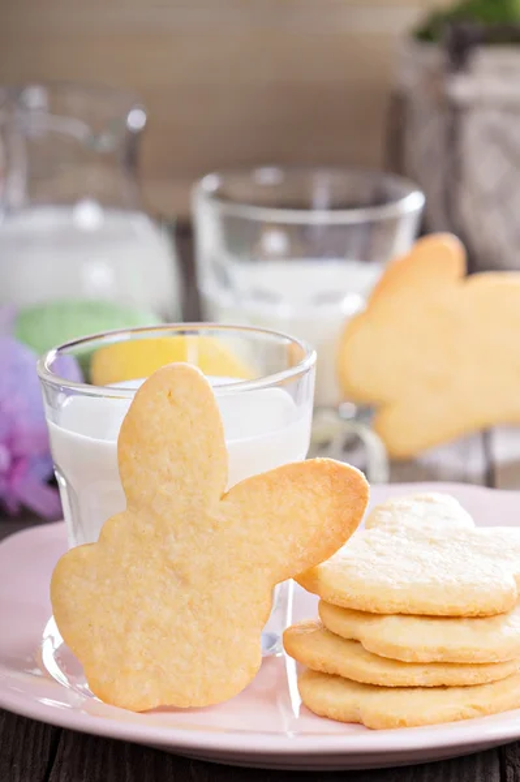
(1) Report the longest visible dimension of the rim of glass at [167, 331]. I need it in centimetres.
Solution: I'd put the rim of glass at [167, 331] at 7.8 cm.
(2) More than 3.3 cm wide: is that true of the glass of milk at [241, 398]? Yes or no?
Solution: yes
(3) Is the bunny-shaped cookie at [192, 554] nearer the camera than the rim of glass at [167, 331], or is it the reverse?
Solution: The closer one is the bunny-shaped cookie.
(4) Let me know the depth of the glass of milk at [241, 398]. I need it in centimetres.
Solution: Approximately 52.9 cm.
